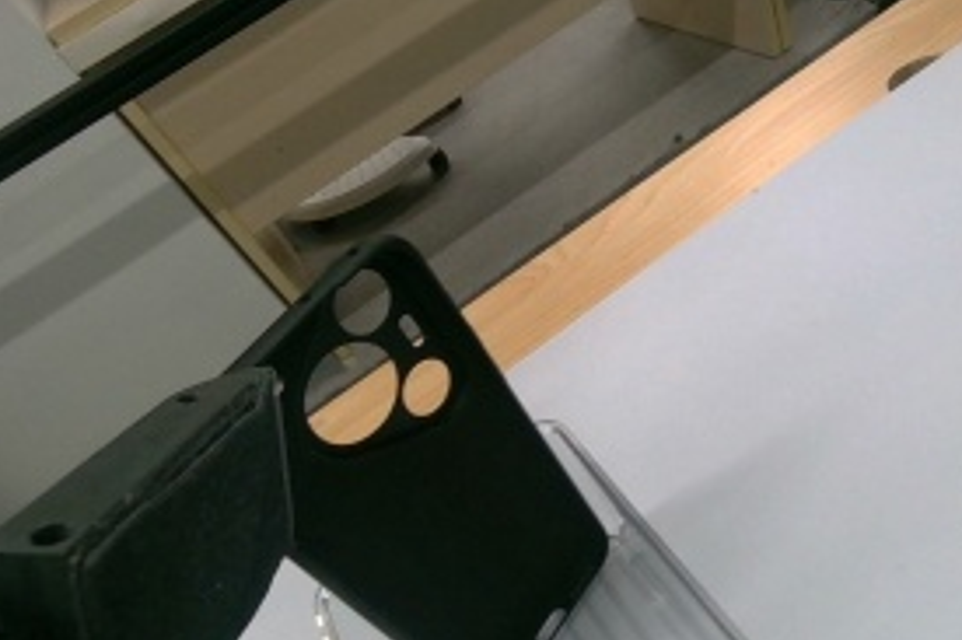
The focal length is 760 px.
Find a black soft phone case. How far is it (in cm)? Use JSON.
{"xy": [449, 536], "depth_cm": 23.6}
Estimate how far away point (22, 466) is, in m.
1.320
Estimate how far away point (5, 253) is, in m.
1.146
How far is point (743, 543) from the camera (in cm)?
28.5
